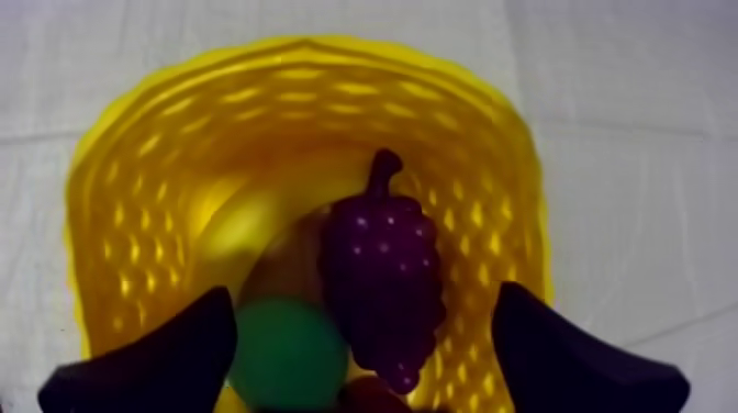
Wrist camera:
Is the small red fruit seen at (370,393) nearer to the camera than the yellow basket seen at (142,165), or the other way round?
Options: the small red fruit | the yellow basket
the yellow basket
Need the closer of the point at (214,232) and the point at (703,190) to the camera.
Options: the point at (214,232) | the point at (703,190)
the point at (214,232)
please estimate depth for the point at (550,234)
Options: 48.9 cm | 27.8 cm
27.8 cm
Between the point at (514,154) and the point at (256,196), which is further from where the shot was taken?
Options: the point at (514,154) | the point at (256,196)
the point at (256,196)
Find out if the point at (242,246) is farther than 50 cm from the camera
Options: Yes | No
No
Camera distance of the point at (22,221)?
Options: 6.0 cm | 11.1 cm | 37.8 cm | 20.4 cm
20.4 cm
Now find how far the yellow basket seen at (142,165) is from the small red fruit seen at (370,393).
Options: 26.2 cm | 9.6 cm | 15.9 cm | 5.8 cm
15.9 cm
